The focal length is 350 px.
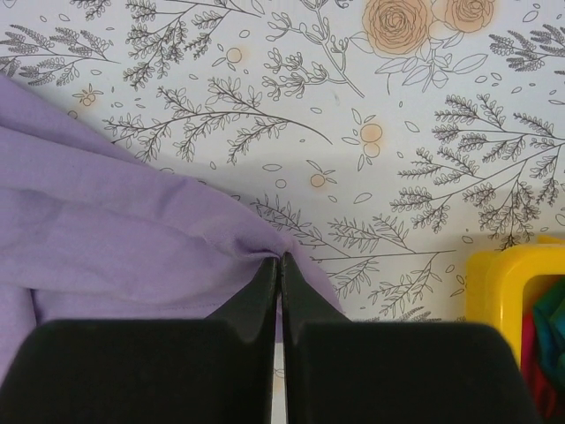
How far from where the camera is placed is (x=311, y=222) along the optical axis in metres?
0.214

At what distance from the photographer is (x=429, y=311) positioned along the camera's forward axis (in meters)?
0.216

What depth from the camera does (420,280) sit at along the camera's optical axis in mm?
215

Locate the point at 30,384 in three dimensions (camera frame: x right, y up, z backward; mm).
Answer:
(-22, -15, -30)

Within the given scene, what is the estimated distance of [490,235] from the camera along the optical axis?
8.23 inches

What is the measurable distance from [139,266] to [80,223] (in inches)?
1.70

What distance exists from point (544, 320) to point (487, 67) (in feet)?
0.483

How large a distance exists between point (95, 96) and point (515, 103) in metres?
0.252

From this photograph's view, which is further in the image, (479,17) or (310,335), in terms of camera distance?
(479,17)

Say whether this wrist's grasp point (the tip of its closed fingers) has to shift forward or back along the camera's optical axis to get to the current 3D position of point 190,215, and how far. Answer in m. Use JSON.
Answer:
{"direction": "forward", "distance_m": 0.048}

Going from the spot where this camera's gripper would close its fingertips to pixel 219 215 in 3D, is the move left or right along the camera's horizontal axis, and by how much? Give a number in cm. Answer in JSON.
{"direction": "left", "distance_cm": 3.3}

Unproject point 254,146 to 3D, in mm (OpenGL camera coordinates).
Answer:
(-17, 42, -211)

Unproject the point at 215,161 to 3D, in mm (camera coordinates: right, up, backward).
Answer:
(-41, 34, -213)

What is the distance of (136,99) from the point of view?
21.2cm

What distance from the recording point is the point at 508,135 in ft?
0.662

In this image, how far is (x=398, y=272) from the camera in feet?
0.705

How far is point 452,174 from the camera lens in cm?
20.6

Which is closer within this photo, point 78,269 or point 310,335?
point 310,335

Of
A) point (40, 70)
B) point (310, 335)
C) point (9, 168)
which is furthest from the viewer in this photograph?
point (40, 70)

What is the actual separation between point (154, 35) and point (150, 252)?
0.130 m

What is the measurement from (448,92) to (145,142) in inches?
7.26

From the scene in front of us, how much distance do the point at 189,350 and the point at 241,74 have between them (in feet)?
0.656

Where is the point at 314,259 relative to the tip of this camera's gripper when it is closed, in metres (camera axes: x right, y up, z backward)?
(0.021, -0.008, -0.067)

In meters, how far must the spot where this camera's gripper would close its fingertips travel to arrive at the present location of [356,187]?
0.085

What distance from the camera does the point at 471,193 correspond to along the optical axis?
207 millimetres

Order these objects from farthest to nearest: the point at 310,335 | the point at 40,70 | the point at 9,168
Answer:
1. the point at 40,70
2. the point at 9,168
3. the point at 310,335

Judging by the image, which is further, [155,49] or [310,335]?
[155,49]
